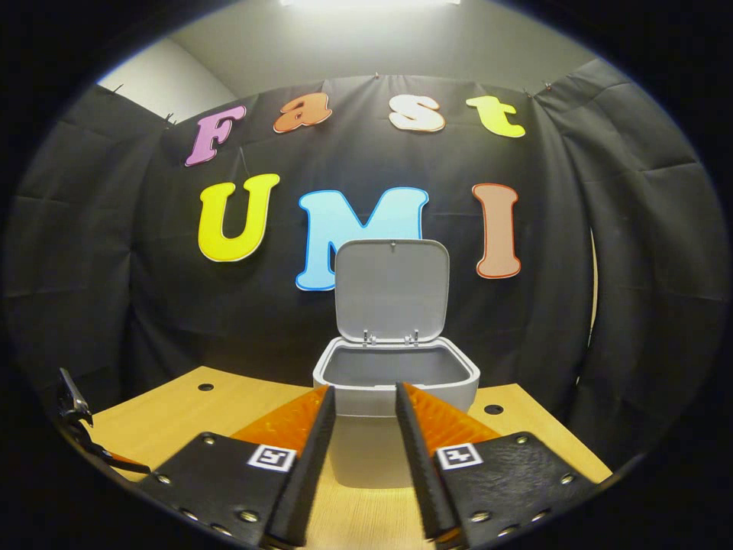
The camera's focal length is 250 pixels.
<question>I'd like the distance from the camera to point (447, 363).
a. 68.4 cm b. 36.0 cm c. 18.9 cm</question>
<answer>b. 36.0 cm</answer>
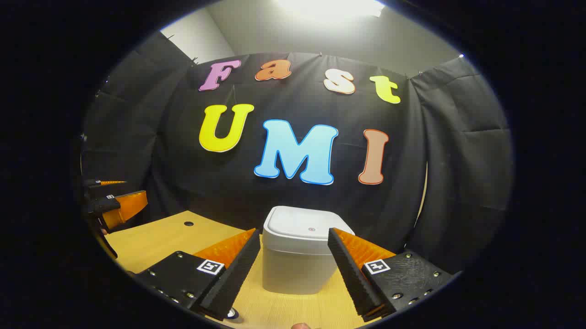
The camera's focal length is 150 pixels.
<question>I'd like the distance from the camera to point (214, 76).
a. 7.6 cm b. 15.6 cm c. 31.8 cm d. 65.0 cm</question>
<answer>d. 65.0 cm</answer>
